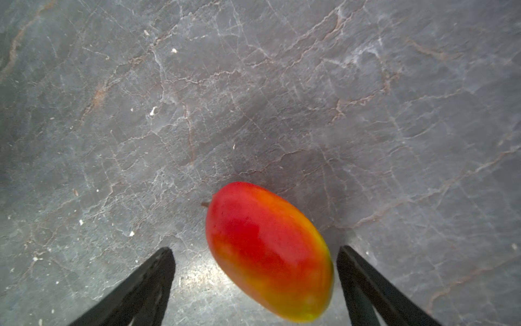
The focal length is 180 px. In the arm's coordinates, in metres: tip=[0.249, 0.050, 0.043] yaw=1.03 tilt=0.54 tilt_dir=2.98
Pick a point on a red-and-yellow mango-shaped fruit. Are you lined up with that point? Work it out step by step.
Red-and-yellow mango-shaped fruit: pixel (268, 248)
Where the gripper would land: (254, 259)
Offset right in the picture ≈ 0.009 m
Offset up in the picture ≈ 0.009 m
Picture right, in the arm's axes = (cos(yaw), sin(yaw)) = (cos(1.03), sin(1.03)) = (0.515, 0.857)
Picture up, in the arm's axes = (-sin(yaw), cos(yaw)) = (-0.857, 0.515)
Move = offset right × picture right + offset up × picture up = 0.009 × (0.515, 0.857) + 0.009 × (-0.857, 0.515) = (-0.003, 0.012) m
Target = tip + move = (0.249, 0.050) + (-0.003, 0.012) = (0.246, 0.062) m
Length of the move = √((-0.003)² + 0.012²) = 0.012 m
Lined up (within 0.02 m)? 0.012 < 0.02, so yes
